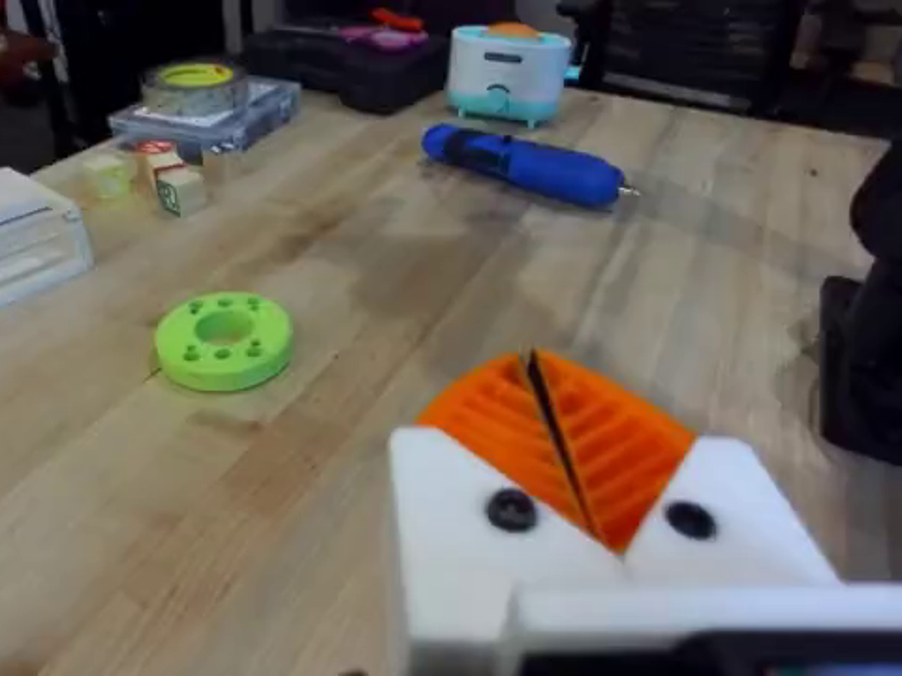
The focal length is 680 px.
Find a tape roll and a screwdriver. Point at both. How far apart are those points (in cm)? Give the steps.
Tape roll: pixel (194, 87), depth ≈ 69.8 cm
Screwdriver: pixel (566, 175), depth ≈ 61.8 cm
Gap in the image plane ≈ 37.2 cm
Depth gap = 69.8 - 61.8 = 8.0 cm
Total distance = sqrt(gap in the image plane^2 + depth gap^2) = sqrt(37.2^2 + 8.0^2) = 38.1 cm
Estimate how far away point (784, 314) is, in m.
0.501
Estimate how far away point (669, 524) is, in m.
0.111
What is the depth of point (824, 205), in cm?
64.9
